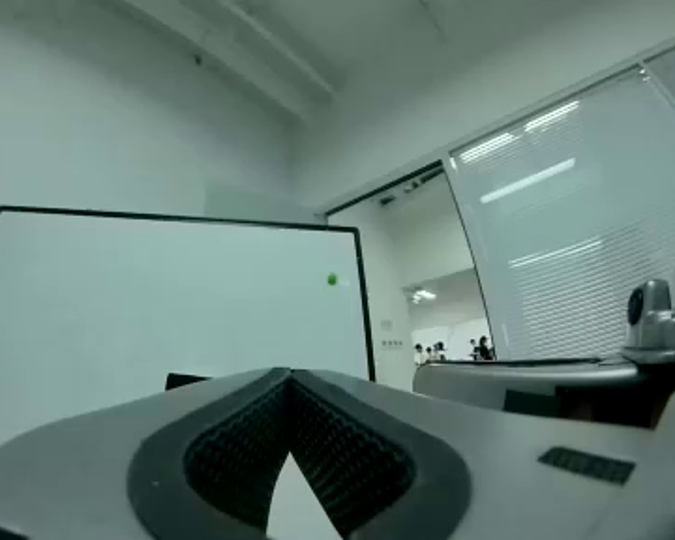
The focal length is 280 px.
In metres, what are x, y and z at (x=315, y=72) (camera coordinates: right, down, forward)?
(-0.130, -1.645, 2.020)

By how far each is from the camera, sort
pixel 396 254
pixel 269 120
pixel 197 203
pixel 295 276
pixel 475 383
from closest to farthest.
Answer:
pixel 475 383, pixel 295 276, pixel 197 203, pixel 269 120, pixel 396 254

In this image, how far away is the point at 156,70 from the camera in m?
1.422

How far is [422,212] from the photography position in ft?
10.931

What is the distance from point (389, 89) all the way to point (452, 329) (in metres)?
2.626

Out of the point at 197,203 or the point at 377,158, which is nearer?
the point at 197,203

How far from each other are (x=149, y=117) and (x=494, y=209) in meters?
2.090

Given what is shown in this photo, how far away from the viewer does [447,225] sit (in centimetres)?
316.0

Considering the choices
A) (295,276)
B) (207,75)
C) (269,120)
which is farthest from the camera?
(269,120)

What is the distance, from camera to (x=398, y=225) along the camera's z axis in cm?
350.0

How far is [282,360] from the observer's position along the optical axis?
69.4 centimetres

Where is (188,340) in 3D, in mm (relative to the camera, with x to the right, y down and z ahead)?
(-357, 181, 627)

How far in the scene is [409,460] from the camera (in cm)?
6.2

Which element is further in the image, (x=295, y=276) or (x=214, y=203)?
(x=214, y=203)

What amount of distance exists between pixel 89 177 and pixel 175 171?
0.534 metres

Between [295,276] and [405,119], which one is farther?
[405,119]

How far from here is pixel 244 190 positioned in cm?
192.0

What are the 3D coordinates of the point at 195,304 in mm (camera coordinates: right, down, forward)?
(-354, 96, 661)

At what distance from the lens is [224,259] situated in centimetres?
72.7

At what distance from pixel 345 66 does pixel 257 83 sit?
85.6 centimetres

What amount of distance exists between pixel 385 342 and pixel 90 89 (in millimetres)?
3109

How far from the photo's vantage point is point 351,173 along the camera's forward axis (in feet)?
6.940

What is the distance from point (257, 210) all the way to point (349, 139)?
0.968 metres
